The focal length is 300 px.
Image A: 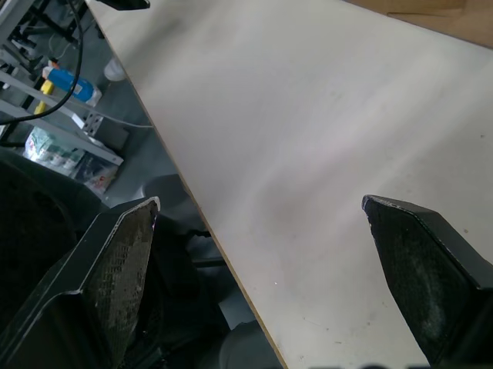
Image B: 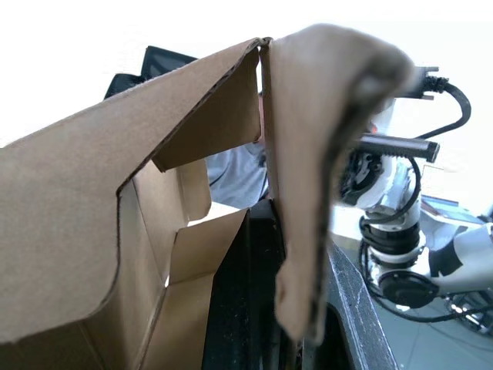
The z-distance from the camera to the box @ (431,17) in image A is 165 mm.
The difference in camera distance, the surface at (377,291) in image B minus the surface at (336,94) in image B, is 316 mm.
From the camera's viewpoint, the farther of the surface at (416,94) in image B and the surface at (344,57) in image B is the surface at (416,94) in image B.
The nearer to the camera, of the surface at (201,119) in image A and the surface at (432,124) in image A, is the surface at (432,124) in image A.
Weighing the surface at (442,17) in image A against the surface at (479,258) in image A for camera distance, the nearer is the surface at (479,258) in image A.
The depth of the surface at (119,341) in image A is 68 mm.
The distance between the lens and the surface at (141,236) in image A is 85 mm.
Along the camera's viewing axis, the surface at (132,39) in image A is 316 mm out.
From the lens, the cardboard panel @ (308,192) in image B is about 63 mm away.
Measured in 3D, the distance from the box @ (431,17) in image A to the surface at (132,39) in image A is 277 mm.
